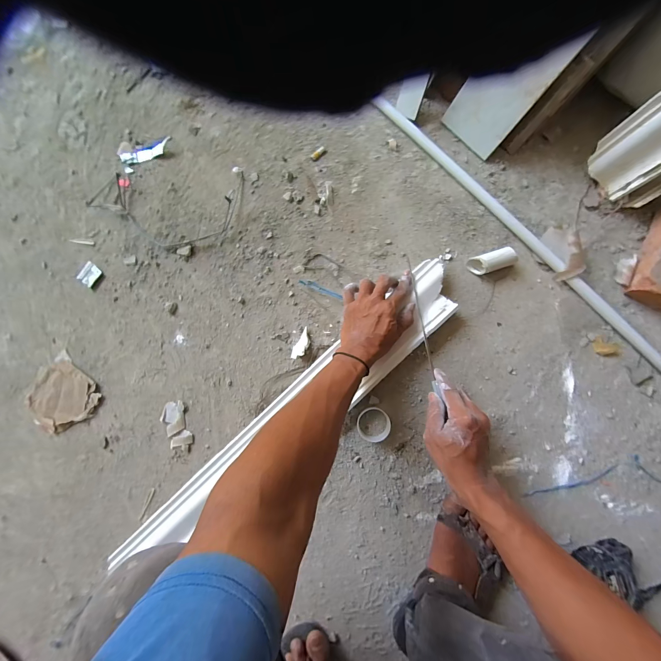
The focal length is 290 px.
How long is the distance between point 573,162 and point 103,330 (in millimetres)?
923

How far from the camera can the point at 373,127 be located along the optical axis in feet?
1.80

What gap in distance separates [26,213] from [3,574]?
687 mm

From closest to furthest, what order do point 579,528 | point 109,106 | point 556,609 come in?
point 556,609 → point 579,528 → point 109,106

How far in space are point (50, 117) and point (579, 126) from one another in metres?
1.03

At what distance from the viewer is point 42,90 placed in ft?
2.02

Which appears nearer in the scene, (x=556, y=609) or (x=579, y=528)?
(x=556, y=609)

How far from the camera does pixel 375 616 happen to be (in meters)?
0.48

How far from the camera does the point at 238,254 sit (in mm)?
550

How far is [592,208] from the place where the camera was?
506 millimetres

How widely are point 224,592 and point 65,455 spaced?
57.8cm

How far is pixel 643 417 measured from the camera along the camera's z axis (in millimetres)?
477

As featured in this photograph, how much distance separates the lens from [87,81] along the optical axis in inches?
23.89

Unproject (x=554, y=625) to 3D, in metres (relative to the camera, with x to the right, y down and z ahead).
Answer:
(0.217, 0.286, 0.281)

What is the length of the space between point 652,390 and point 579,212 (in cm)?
32.2

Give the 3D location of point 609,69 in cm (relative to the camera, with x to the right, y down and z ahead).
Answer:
(44.9, -42.0, 46.8)

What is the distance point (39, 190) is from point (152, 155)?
24.5cm

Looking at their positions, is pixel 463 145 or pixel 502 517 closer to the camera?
pixel 502 517

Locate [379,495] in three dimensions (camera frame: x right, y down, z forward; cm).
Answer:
(8.4, 28.3, 49.8)

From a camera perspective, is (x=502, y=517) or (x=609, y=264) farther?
(x=609, y=264)

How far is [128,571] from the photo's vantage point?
27.6 cm

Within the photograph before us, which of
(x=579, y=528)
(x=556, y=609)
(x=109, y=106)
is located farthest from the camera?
(x=109, y=106)

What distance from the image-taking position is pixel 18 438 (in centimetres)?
55.8
